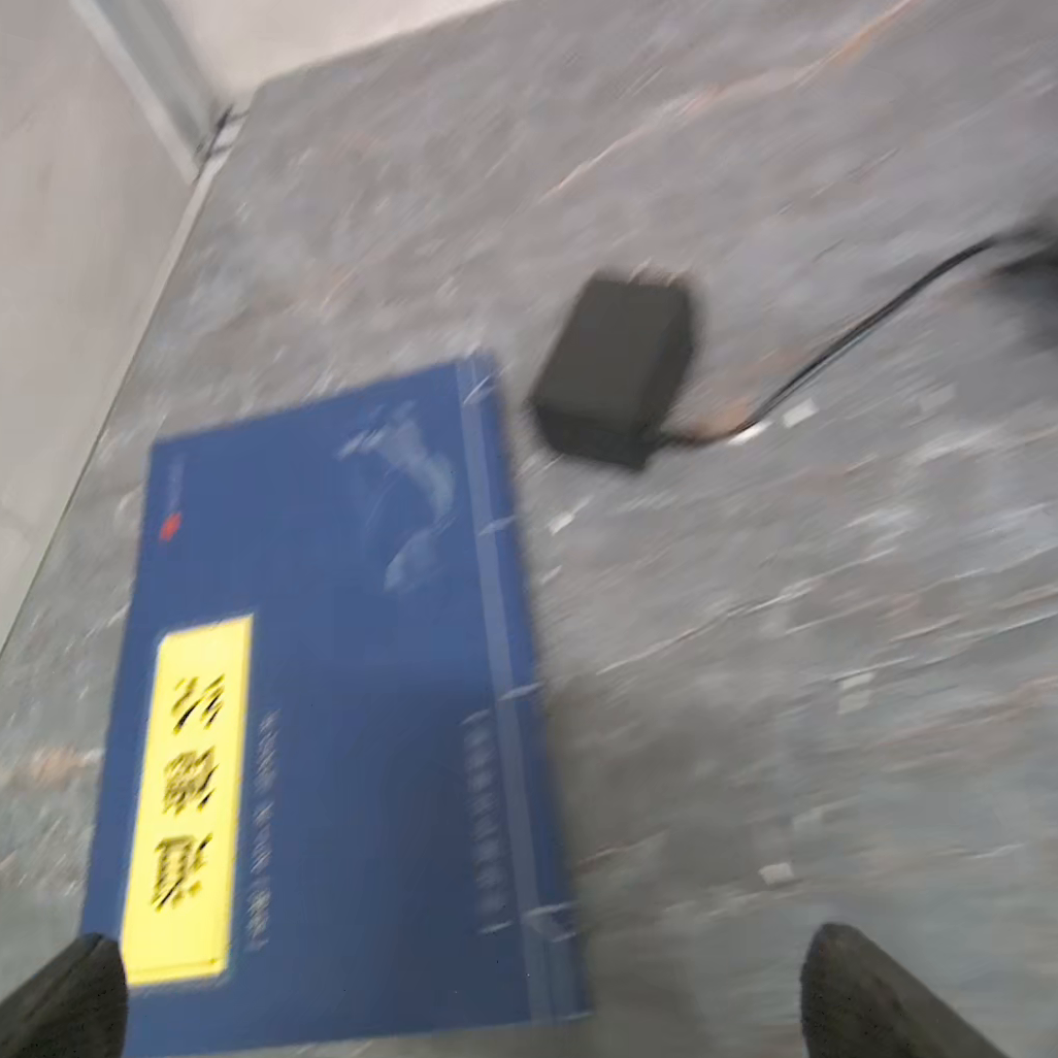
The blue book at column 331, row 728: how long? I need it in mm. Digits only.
185
